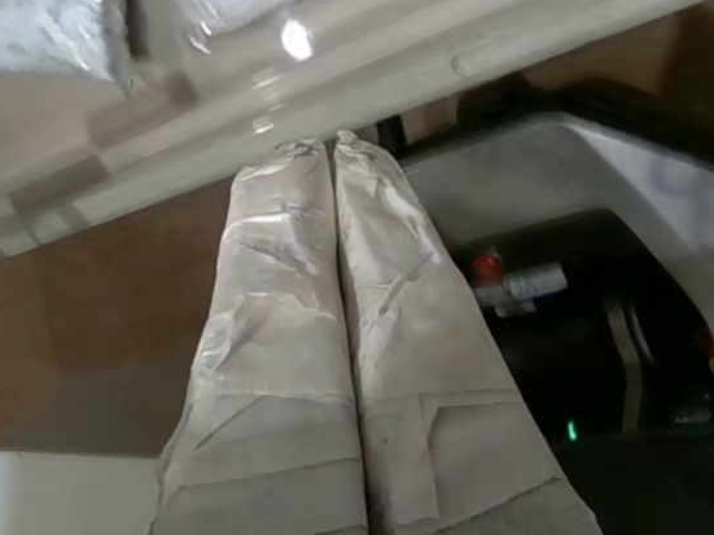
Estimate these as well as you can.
Q1. Looking at this photo, is the spot at pixel (674, 185) or the spot at pixel (103, 286) farther from where the picture was taken?
A1. spot at pixel (103, 286)

